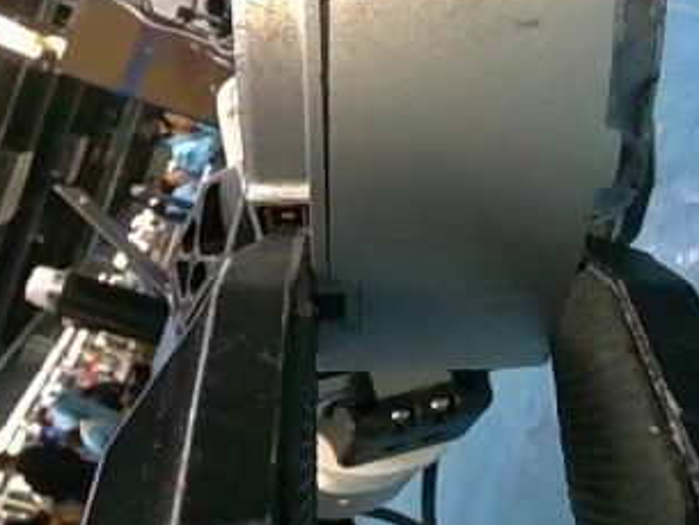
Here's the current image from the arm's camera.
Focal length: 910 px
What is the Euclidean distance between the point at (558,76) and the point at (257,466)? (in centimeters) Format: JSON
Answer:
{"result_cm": 4.0}
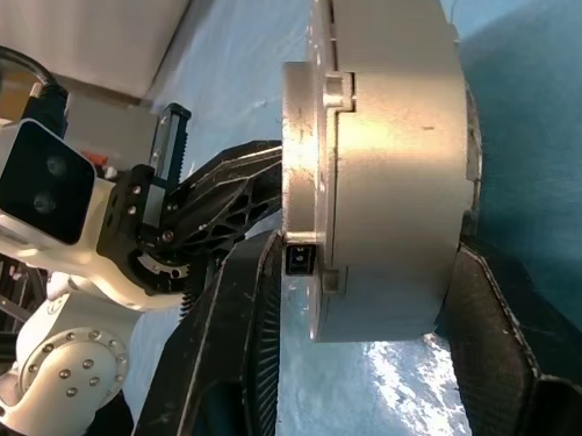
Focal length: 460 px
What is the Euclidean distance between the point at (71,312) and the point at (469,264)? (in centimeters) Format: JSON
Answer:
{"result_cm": 23.1}
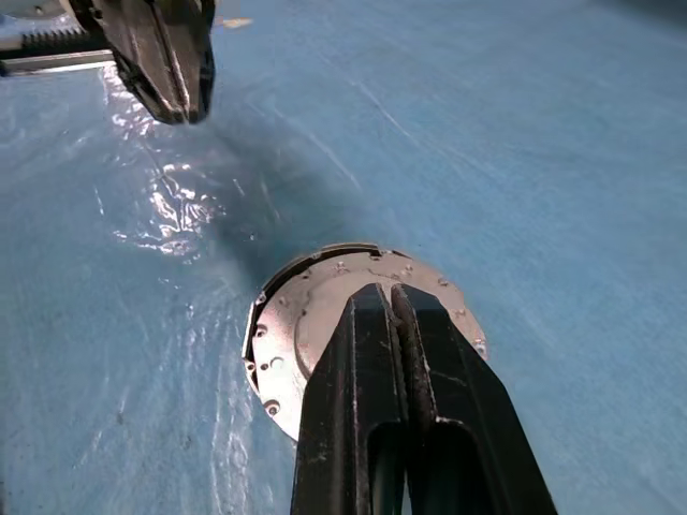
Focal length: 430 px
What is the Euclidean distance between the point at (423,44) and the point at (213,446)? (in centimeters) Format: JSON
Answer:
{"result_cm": 36.3}
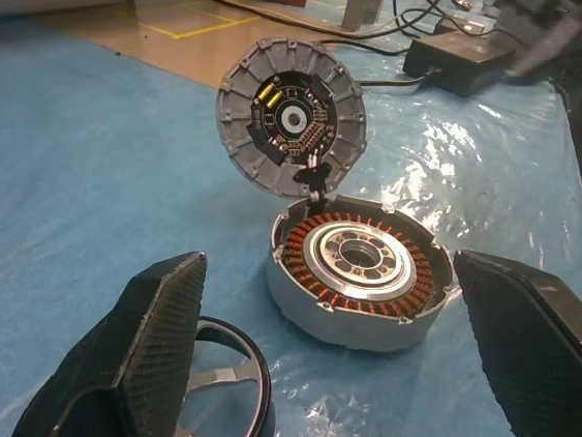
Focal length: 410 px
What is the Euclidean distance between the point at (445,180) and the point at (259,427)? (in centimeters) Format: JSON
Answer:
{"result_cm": 29.1}
